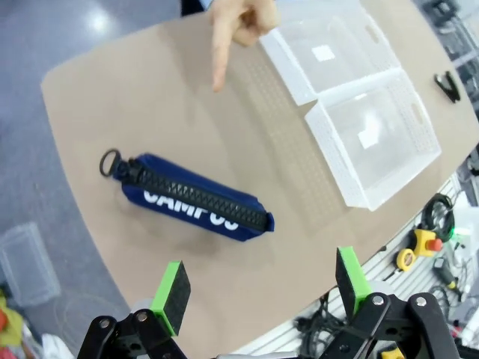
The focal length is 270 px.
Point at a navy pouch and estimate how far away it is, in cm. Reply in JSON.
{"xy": [157, 185], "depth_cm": 31.6}
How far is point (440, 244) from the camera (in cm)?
61.8
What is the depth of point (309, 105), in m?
0.501
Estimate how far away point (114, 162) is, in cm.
33.6
